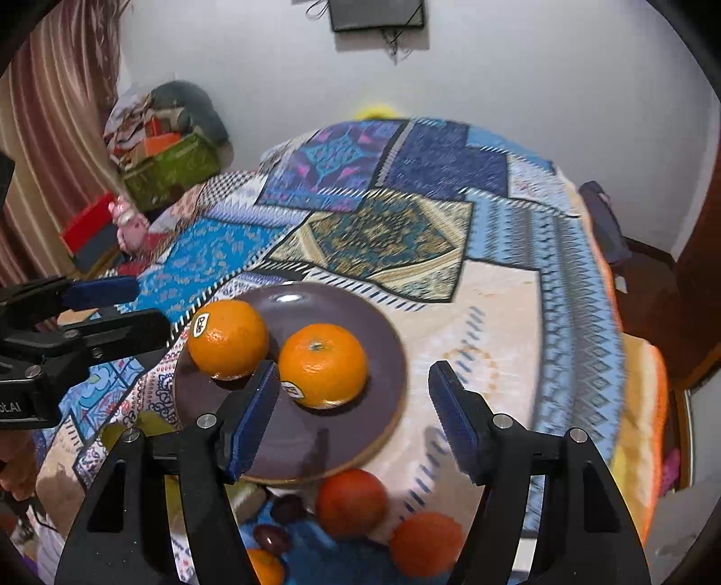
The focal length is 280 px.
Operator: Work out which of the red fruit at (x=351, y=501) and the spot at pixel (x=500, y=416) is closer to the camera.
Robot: The spot at pixel (x=500, y=416).
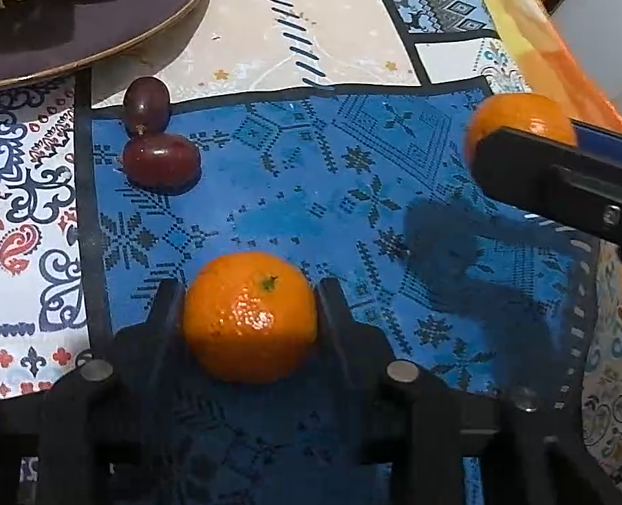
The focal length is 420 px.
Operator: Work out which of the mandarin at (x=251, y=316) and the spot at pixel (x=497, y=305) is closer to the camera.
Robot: The mandarin at (x=251, y=316).
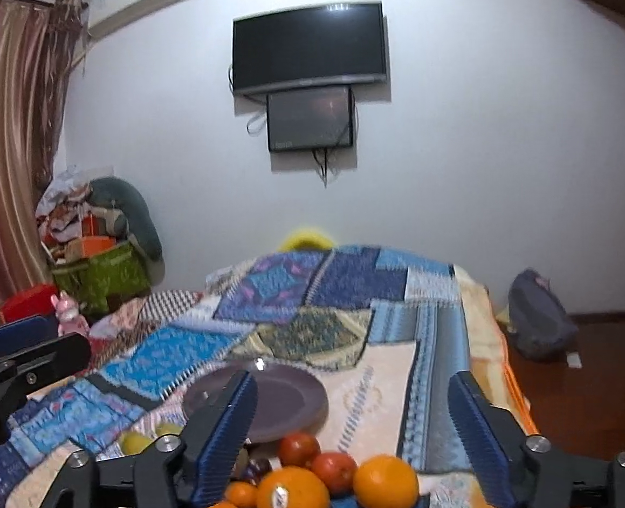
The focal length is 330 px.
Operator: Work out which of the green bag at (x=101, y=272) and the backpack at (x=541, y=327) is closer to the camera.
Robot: The backpack.
